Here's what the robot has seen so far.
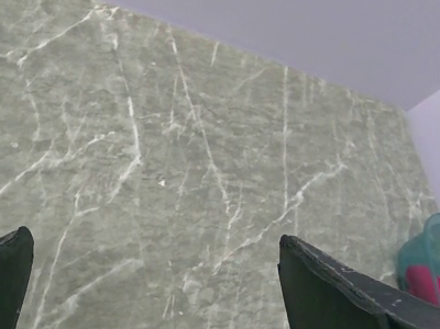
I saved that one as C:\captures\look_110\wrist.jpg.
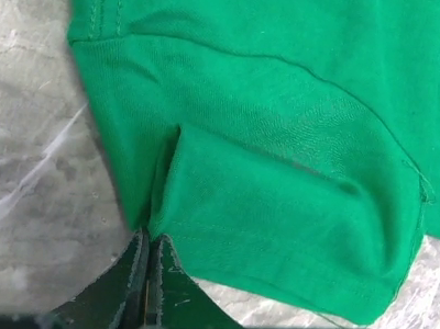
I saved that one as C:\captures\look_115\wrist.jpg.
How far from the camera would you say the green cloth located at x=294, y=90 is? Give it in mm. Approx. 180 millimetres
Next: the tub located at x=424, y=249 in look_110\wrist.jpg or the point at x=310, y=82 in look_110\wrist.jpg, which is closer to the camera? The tub located at x=424, y=249 in look_110\wrist.jpg
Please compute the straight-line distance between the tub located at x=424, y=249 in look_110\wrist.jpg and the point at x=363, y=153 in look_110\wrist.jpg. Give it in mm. Approx. 217 millimetres
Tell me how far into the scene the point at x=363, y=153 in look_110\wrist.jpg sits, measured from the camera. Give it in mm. Approx. 814 millimetres
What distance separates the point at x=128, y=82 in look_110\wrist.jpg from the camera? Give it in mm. Approx. 577 millimetres
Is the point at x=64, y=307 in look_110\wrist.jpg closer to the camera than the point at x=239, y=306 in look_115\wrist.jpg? No
